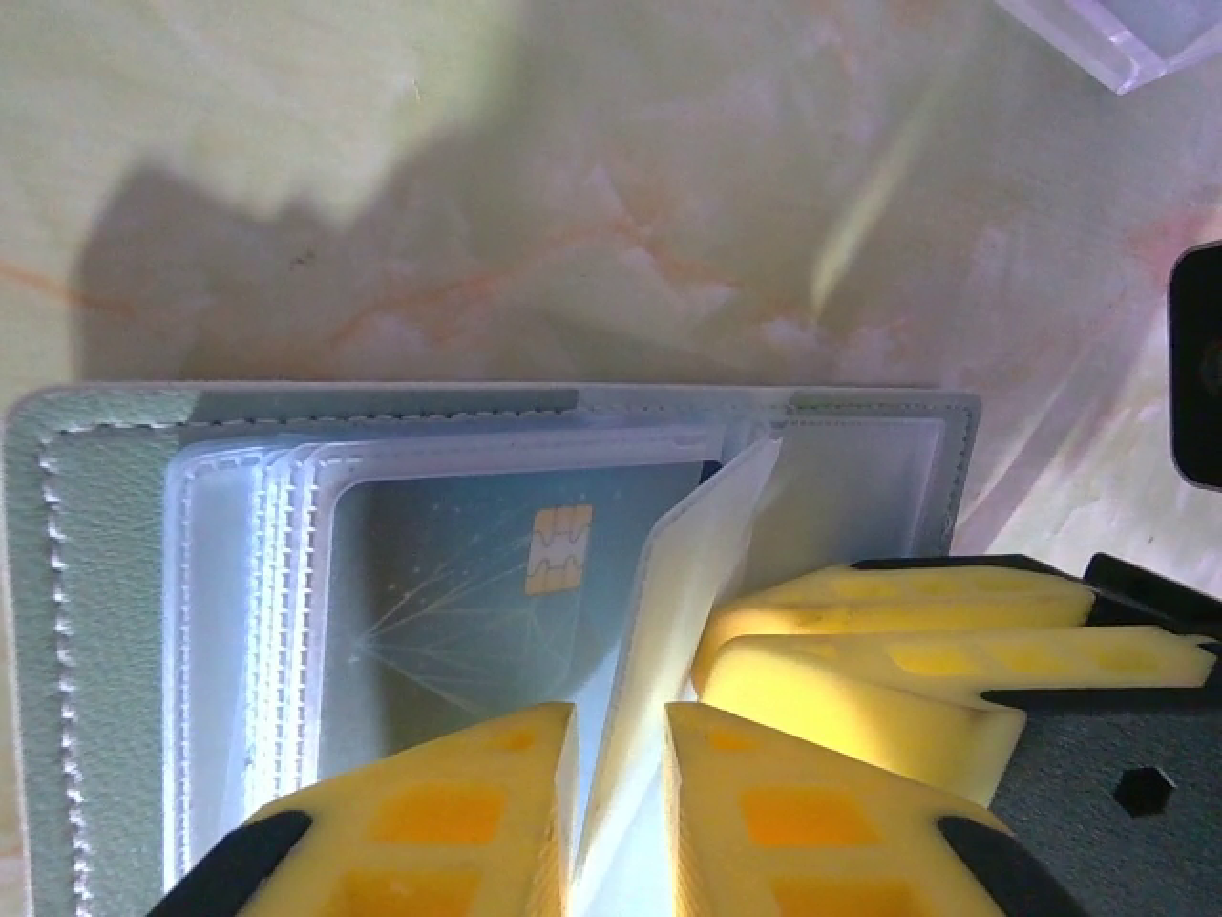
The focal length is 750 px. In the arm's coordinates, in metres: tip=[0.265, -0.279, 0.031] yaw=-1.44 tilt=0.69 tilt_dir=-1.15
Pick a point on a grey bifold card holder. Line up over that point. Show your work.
Grey bifold card holder: at (277, 583)
Where the gripper would land: (556, 642)
Error right in the picture ≈ -0.035 m
Error up in the picture ≈ 0.021 m
Picture right, in the arm's axes = (cos(yaw), sin(yaw)) = (cos(-1.44), sin(-1.44)) = (0.130, -0.991)
Picture up, in the arm's axes = (-sin(yaw), cos(yaw)) = (0.991, 0.130)
Move = error right × picture right + error up × picture up = -0.035 × (0.130, -0.991) + 0.021 × (0.991, 0.130) = (0.016, 0.037) m
New position = tip + move = (0.265, -0.279) + (0.016, 0.037) = (0.281, -0.242) m
Length of the move = √(0.016² + 0.037²) = 0.040 m
Lined up already (within 0.02 m)? 0.040 ≥ 0.02, so no
